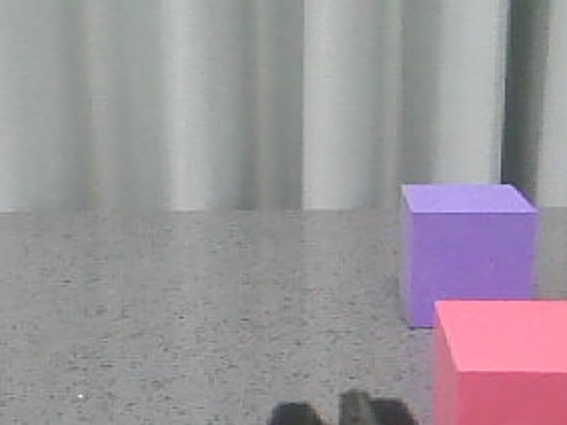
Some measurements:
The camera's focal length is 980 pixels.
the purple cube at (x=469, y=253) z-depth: 47.4 cm.
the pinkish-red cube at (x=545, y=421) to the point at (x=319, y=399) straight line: 13.6 cm.
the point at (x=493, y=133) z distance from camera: 71.6 cm.
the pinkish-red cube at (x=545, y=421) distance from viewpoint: 28.5 cm.
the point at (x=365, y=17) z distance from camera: 70.1 cm.
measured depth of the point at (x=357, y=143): 72.4 cm.
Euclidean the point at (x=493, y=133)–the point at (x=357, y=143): 10.0 cm.
